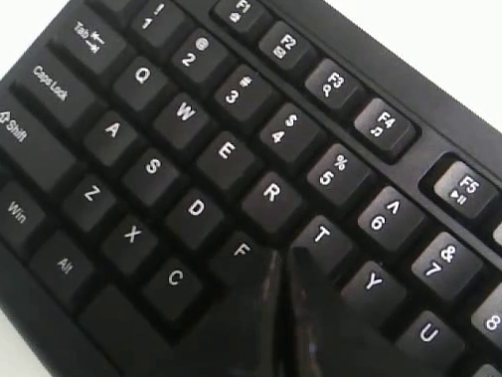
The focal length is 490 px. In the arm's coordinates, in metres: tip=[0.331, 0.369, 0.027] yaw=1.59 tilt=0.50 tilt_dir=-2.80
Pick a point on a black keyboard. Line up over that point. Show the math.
Black keyboard: pixel (199, 116)
Spot straight below the gripper: (292, 299)
Error right in the picture: about -0.030 m
Error up in the picture: about 0.054 m
Picture right, in the arm's axes = (cos(yaw), sin(yaw)) = (cos(1.59), sin(1.59)) = (-0.019, 1.000)
Picture up, in the arm's axes = (-sin(yaw), cos(yaw)) = (-1.000, -0.019)
Move = error right * picture right + error up * picture up = -0.030 * (-0.019, 1.000) + 0.054 * (-1.000, -0.019) = (-0.053, -0.031) m
Goal = tip + move = (0.331, 0.369) + (-0.053, -0.031) = (0.278, 0.338) m
Distance to move = sqrt((-0.053)^2 + (-0.031)^2) = 0.061 m
Lined up to begin with (within 0.02 m)? 0.061 >= 0.02, so no
